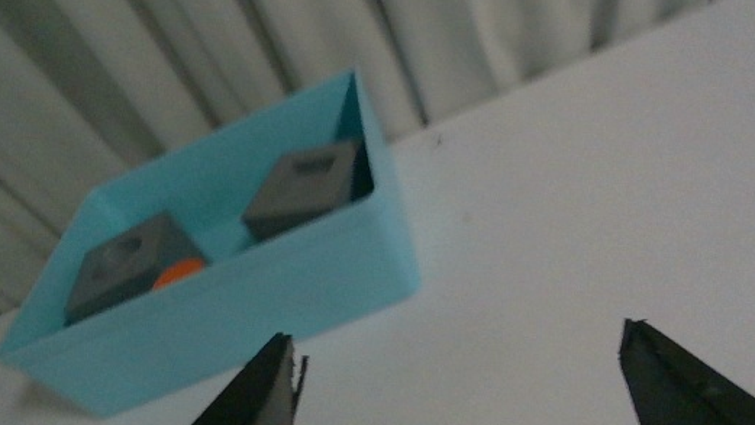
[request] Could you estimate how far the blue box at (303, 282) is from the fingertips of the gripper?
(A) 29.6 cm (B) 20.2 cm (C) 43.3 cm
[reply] (A) 29.6 cm
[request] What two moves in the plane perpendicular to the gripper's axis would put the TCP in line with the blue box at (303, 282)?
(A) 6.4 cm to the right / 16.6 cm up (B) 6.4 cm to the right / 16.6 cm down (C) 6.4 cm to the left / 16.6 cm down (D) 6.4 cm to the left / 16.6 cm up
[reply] (C) 6.4 cm to the left / 16.6 cm down
